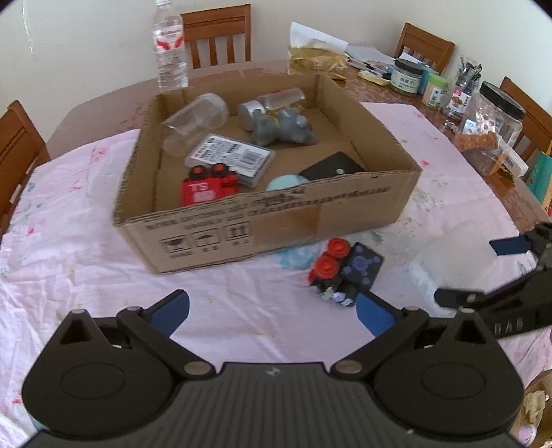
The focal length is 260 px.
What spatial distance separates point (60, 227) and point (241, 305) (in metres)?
0.250

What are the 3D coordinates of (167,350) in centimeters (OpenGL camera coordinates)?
(-3.1, -3.5, -6.6)

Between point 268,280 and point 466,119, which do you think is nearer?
point 268,280

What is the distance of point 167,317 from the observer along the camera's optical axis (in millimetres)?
108

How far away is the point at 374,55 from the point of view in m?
0.994

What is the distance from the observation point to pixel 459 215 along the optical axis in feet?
0.860

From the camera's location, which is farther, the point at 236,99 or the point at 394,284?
the point at 236,99

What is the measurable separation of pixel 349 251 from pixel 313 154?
13.6cm

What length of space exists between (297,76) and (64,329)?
390 mm

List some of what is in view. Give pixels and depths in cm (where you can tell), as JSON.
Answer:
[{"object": "red toy", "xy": [207, 190], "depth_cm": 21.8}, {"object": "water bottle", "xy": [169, 45]}, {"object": "clear jar", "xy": [193, 121]}, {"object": "translucent white plastic container", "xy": [455, 262], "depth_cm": 19.1}, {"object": "flat packaged case", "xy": [231, 159]}, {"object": "cardboard box", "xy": [276, 214], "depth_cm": 18.6}]

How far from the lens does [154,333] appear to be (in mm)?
74

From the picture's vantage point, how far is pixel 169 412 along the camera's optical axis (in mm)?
41

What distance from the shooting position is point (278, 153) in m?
0.288

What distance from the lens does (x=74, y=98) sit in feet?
2.911

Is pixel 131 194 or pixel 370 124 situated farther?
pixel 370 124

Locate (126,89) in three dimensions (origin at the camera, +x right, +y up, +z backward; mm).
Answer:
(-373, 362, -500)

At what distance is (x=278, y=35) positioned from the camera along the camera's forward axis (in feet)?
3.305

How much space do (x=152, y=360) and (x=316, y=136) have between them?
0.320 metres
